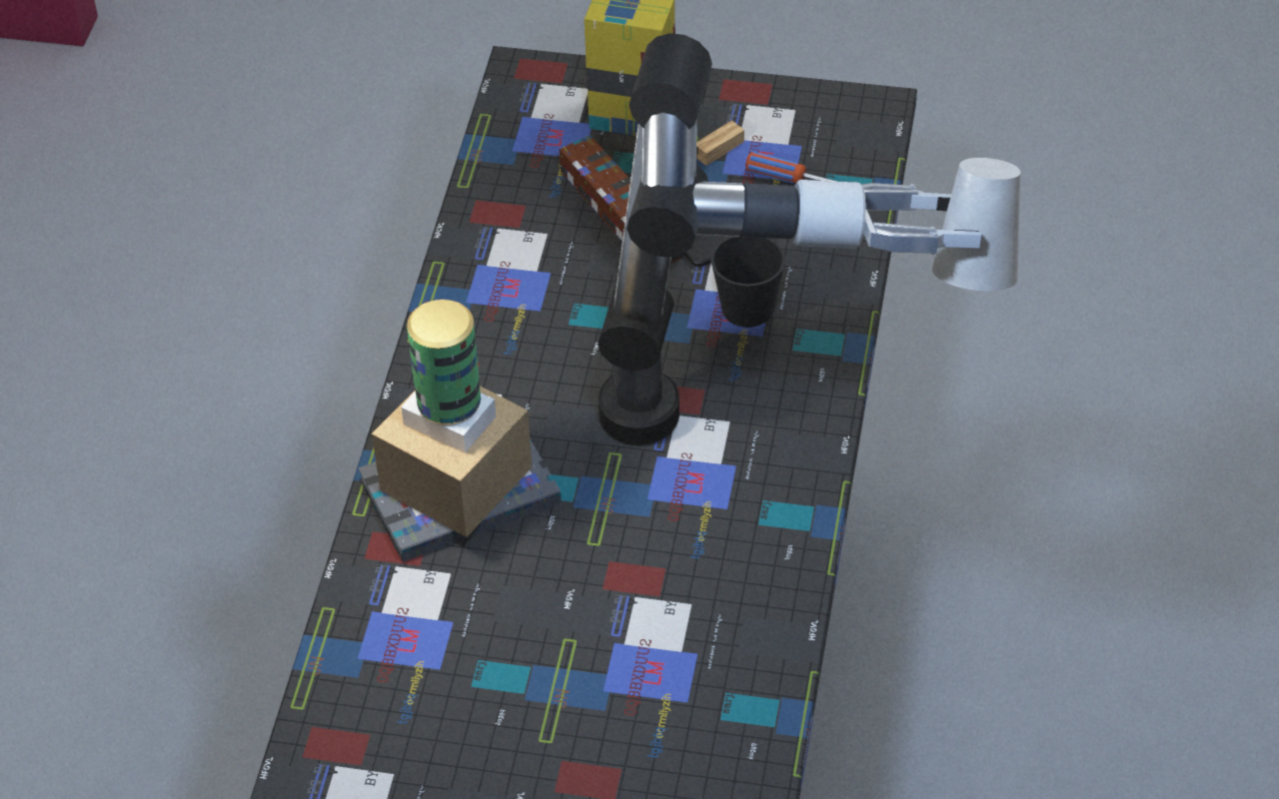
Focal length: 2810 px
Seen from the camera, the cup at [989, 215] lies at a depth of 2.7 m.
Seen from the camera, the screwdriver at [778, 168] lies at a depth of 3.3 m.
Seen from the camera, the can at [444, 362] lies at a depth of 2.8 m.
Seen from the camera, the box at [620, 56] lies at a depth of 3.3 m.
Seen from the camera, pixel [639, 610] lies at a depth of 2.9 m.
